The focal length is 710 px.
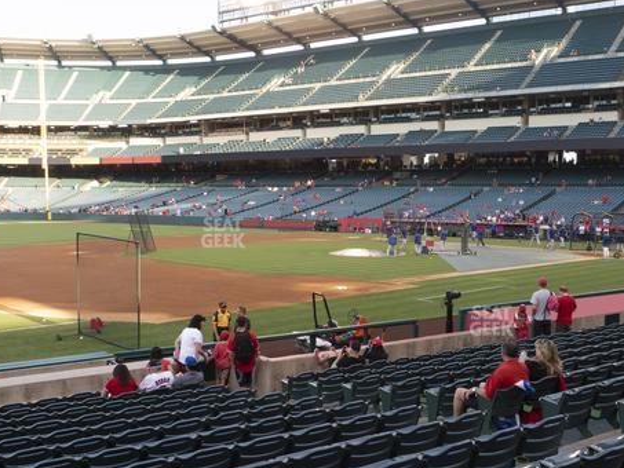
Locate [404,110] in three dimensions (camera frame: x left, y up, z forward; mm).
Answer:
(-10208, 13592, 78328)

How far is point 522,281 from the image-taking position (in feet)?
103

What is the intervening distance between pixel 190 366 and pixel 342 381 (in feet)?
12.3

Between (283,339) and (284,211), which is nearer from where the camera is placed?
(283,339)

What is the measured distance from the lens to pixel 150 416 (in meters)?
9.49

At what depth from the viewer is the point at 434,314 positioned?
24065mm

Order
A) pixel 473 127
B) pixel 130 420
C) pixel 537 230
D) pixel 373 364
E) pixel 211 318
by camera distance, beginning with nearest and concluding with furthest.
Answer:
1. pixel 130 420
2. pixel 373 364
3. pixel 211 318
4. pixel 537 230
5. pixel 473 127

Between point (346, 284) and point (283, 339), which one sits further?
point (346, 284)

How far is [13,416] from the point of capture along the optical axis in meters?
10.8

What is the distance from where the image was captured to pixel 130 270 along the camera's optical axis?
37230mm

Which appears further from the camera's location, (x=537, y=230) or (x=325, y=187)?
(x=325, y=187)

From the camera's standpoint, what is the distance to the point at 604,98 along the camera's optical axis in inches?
2496

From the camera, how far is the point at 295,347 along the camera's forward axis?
1654 cm

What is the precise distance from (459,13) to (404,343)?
219ft

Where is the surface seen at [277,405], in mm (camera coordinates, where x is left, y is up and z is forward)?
(487, -2440, 10070)

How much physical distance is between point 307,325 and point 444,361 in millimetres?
10177

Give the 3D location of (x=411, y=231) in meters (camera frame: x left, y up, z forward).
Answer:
(-8.11, 0.17, 57.60)

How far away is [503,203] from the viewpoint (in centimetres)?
6010

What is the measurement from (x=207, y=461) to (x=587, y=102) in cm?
6488

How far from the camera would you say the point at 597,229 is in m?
48.6

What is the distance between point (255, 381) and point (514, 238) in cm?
4186

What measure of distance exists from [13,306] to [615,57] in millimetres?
55159

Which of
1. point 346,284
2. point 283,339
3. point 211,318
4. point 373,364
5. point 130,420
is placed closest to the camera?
point 130,420
